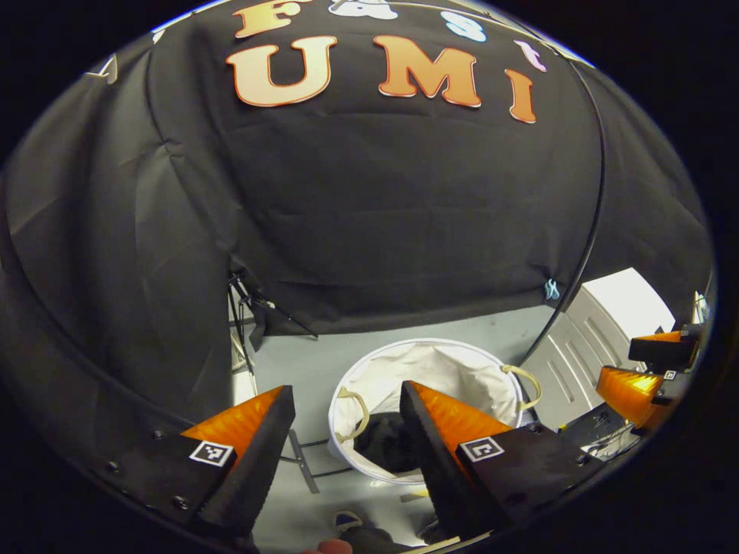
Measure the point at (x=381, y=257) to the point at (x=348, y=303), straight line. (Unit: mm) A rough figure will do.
~273 mm
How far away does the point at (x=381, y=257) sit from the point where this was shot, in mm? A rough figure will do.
~866 mm
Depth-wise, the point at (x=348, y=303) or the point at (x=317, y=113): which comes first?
the point at (x=317, y=113)
